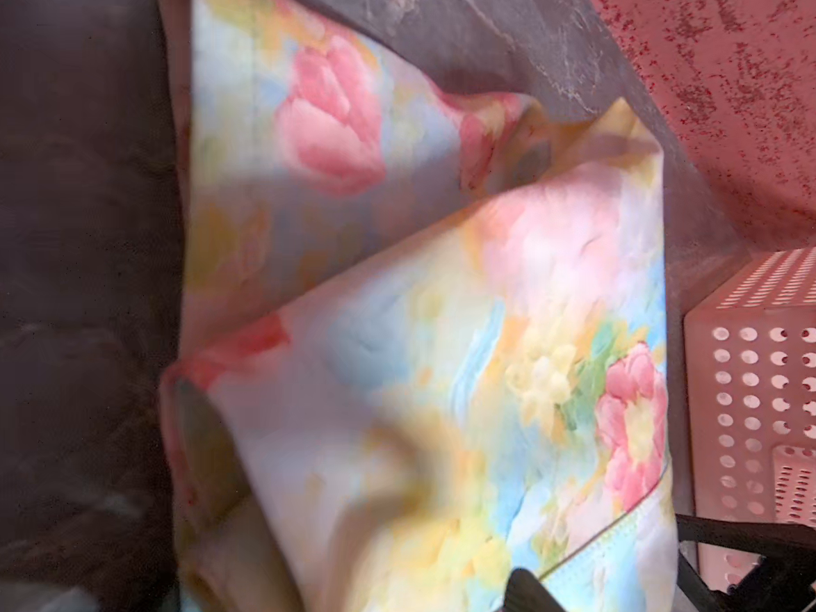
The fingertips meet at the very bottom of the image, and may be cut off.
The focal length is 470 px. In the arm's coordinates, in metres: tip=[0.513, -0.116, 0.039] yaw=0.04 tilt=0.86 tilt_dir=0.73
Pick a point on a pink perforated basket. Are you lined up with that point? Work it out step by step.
Pink perforated basket: at (773, 338)
Going straight down, the gripper lands at: (344, 594)
Offset right in the image ~ 0.349 m
Offset up in the image ~ 0.052 m
Image right, in the arm's axes = (cos(yaw), sin(yaw)) = (cos(0.04), sin(0.04)) = (0.999, 0.040)
Image up, in the arm's axes = (-sin(yaw), cos(yaw)) = (-0.040, 0.999)
Move = offset right * image right + offset up * image up = 0.349 * (0.999, 0.040) + 0.052 * (-0.040, 0.999) = (0.347, 0.066) m
New position = tip + move = (0.513, -0.116) + (0.347, 0.066) = (0.860, -0.050) m
Distance to move = sqrt(0.347**2 + 0.066**2) = 0.353 m
Lined up (within 0.02 m)? 0.353 >= 0.02, so no
